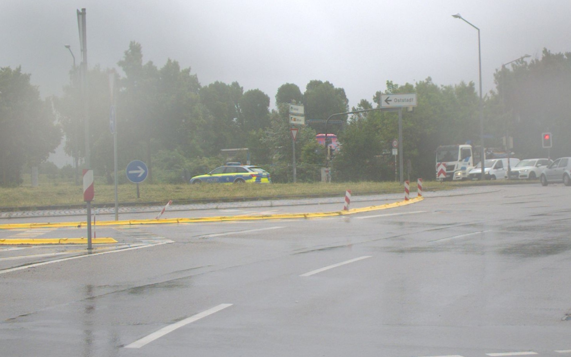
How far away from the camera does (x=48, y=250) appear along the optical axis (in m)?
20.8

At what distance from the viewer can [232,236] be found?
2323 centimetres

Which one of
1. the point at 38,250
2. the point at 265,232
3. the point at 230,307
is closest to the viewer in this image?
the point at 230,307

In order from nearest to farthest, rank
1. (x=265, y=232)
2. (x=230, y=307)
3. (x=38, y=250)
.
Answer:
(x=230, y=307) → (x=38, y=250) → (x=265, y=232)

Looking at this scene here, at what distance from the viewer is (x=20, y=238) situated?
2206 cm

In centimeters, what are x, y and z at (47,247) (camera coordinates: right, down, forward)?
(-379, 109, 2147)

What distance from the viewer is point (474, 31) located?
44.9 meters

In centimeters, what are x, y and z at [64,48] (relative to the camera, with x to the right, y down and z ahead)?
(-342, -200, 2081)

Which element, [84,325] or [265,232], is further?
[265,232]

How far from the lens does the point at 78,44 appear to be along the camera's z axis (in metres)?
20.8

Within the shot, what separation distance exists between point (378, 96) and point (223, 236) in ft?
75.6

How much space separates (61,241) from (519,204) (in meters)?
14.7

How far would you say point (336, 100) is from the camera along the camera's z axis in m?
45.6

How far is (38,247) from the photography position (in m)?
21.4

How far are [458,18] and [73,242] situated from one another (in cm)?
2553

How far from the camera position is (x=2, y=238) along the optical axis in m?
22.0

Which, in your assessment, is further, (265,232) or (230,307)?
(265,232)

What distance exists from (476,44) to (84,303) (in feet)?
88.2

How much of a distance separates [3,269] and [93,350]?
141 inches

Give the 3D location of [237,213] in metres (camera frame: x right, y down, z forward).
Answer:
(-1.12, 0.81, 31.38)

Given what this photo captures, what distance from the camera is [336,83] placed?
45.6 metres

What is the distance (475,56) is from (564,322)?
111 feet
